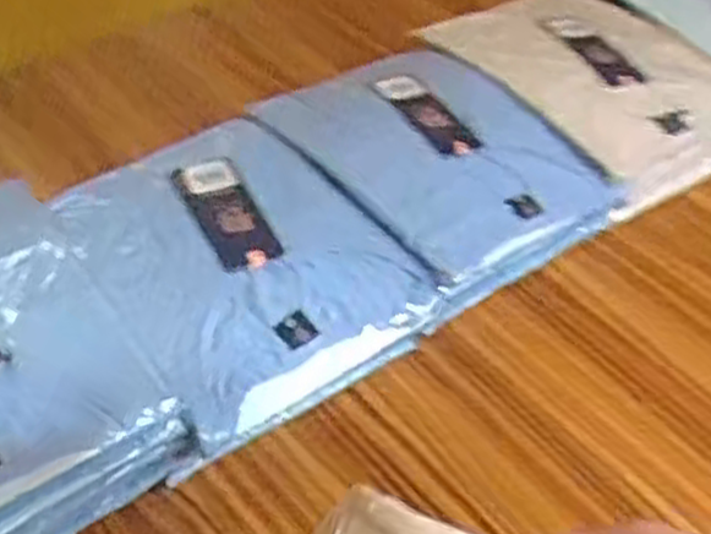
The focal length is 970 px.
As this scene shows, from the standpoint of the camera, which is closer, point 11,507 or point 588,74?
point 11,507

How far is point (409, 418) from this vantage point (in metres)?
0.674

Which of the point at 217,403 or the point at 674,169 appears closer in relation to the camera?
the point at 217,403

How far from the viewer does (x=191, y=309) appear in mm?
628

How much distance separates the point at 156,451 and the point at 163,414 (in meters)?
0.024

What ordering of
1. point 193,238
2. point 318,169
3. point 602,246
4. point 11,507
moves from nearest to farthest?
point 11,507
point 193,238
point 318,169
point 602,246

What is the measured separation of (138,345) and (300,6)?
0.504 metres

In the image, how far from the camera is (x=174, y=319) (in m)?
0.617

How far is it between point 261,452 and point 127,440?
0.391 ft

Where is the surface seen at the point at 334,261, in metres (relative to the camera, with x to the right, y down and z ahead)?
(-0.015, -0.004, 0.675)

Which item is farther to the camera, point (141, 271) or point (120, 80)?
point (120, 80)

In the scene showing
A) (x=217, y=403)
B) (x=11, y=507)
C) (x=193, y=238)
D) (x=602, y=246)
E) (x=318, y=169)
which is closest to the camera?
(x=11, y=507)

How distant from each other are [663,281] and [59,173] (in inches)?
20.23

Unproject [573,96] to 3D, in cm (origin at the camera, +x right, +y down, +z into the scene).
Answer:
(18.5, -14.5, 82.6)

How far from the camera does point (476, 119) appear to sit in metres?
0.789

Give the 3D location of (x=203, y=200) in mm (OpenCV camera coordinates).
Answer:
(-112, -49, 706)

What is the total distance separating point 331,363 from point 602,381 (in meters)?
0.207

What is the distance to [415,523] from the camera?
41.4 cm

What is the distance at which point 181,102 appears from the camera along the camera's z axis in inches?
35.20

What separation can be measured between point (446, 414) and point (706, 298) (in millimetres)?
254

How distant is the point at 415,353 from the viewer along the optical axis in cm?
71.2

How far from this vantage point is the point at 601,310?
2.498 ft

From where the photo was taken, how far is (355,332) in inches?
25.81
